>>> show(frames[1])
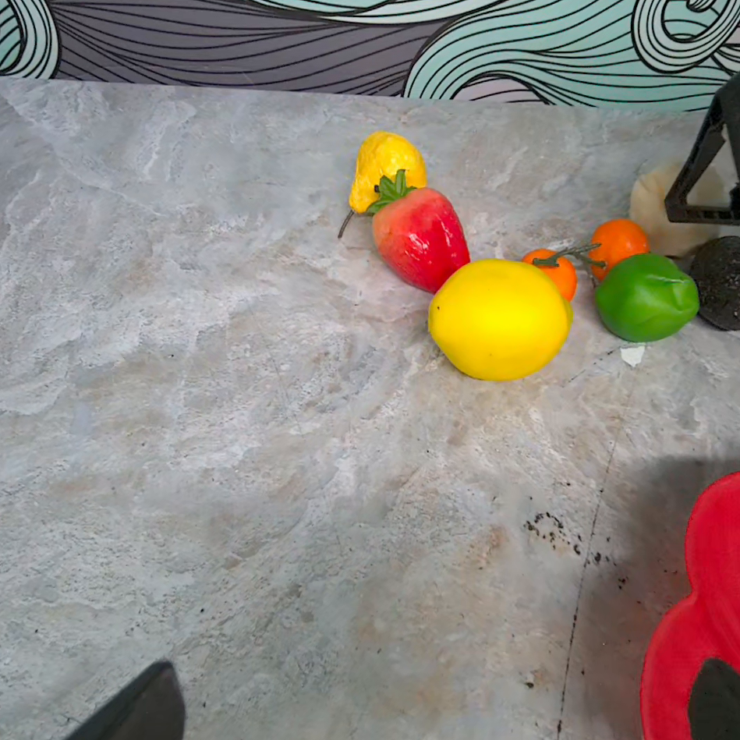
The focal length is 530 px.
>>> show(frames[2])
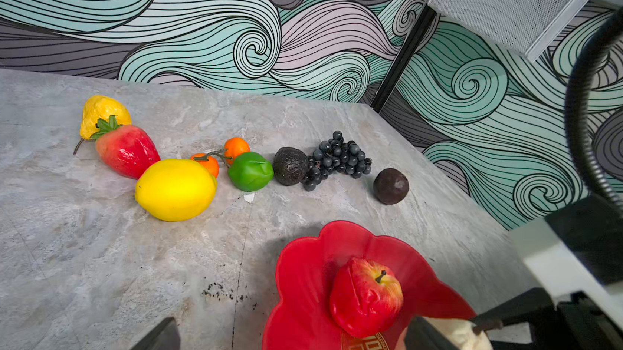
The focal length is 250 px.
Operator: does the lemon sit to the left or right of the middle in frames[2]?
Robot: left
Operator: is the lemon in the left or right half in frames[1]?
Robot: right
